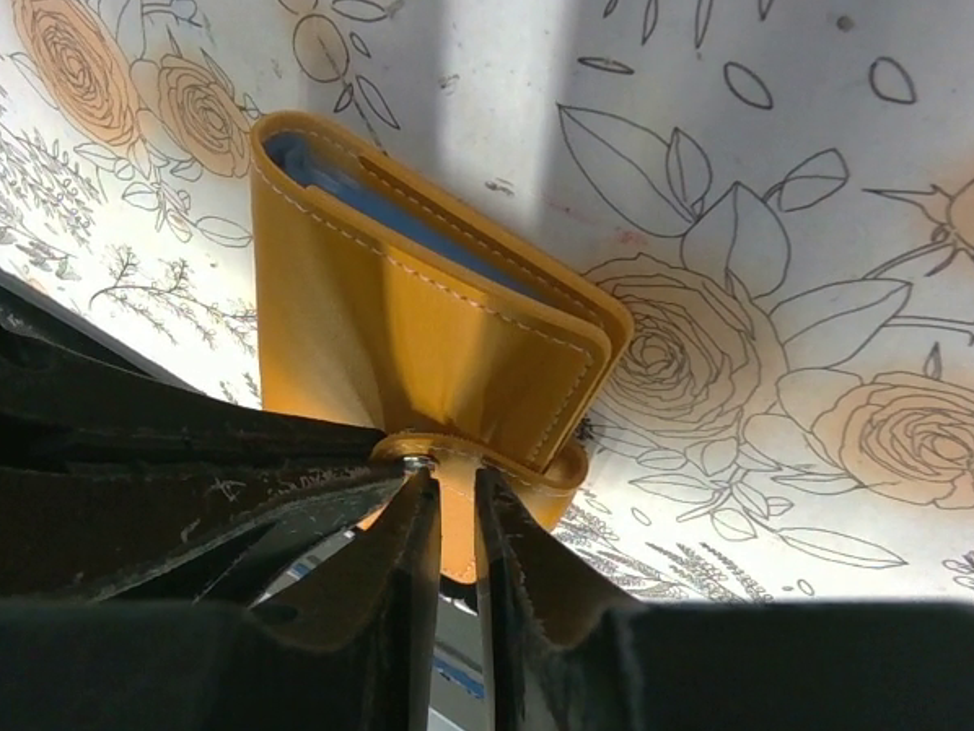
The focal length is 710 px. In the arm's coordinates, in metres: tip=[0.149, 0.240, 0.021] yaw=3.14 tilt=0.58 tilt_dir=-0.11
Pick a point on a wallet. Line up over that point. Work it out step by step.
Wallet: pixel (442, 337)
Going straight down, the gripper lands at: (458, 479)
Offset right in the image ≈ -0.003 m
Offset up in the image ≈ 0.039 m
Image right, in the arm's axes = (cos(yaw), sin(yaw)) = (cos(3.14), sin(3.14)) = (-1.000, 0.002)
Image up, in the arm's axes = (-sin(yaw), cos(yaw)) = (-0.002, -1.000)
Move = offset right * image right + offset up * image up = -0.003 * (-1.000, 0.002) + 0.039 * (-0.002, -1.000) = (0.003, -0.039) m
New position = tip + move = (0.149, 0.240) + (0.003, -0.039) = (0.152, 0.201) m
Length of the move = sqrt(0.003^2 + (-0.039)^2) = 0.039 m
Lined up before the move (within 0.02 m)? 0.039 >= 0.02, so no
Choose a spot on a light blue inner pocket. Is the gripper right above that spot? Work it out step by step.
Light blue inner pocket: pixel (289, 150)
Going straight down, the gripper lands at: (458, 479)
Offset right in the image ≈ -0.038 m
Offset up in the image ≈ 0.062 m
Image right, in the arm's axes = (cos(yaw), sin(yaw)) = (cos(3.14), sin(3.14)) = (-1.000, 0.002)
Image up, in the arm's axes = (-sin(yaw), cos(yaw)) = (-0.002, -1.000)
Move = offset right * image right + offset up * image up = -0.038 * (-1.000, 0.002) + 0.062 * (-0.002, -1.000) = (0.038, -0.062) m
New position = tip + move = (0.149, 0.240) + (0.038, -0.062) = (0.187, 0.178) m
Length of the move = sqrt(0.038^2 + (-0.062)^2) = 0.073 m
Lined up (within 0.02 m)? 0.073 >= 0.02, so no
